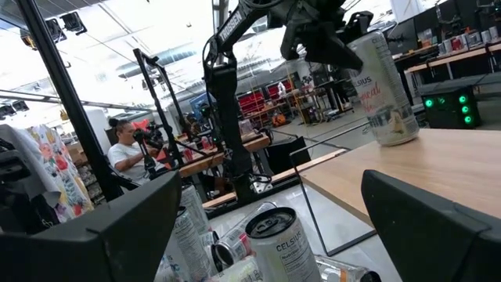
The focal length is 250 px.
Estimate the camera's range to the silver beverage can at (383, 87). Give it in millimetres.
346 millimetres
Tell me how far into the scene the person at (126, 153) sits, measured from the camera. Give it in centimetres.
240.9 centimetres
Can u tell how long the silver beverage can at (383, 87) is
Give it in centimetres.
15.7 centimetres
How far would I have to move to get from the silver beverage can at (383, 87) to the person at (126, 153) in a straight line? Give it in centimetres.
247.5 centimetres
